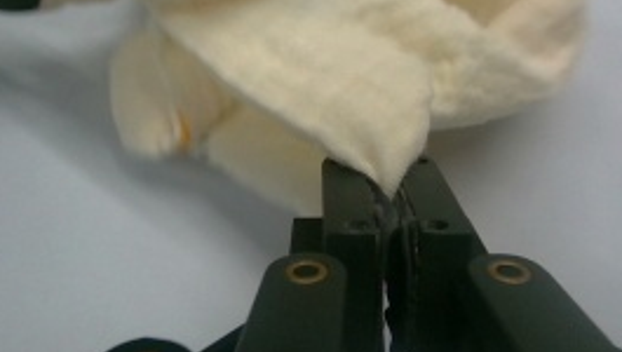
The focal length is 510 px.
If I'm looking through this camera, how far away is pixel (85,287)? Answer: 156 mm
Estimate, in the real 3D scene, the distance from pixel (468,249) to pixel (463,282). Answer: 5 mm
How far away from the viewer does pixel (318,118) sit? Answer: 106 mm
Pixel (463,282) or pixel (149,266), which one's closer? Answer: pixel (463,282)
Which of pixel (38,99) and pixel (468,249) is the camera farther from? Answer: pixel (38,99)
How far is pixel (287,83) from me, looking through this camera? Answer: 116 mm
In the actual world, pixel (287,83) is how far from pixel (318,118)? Answer: 16 mm
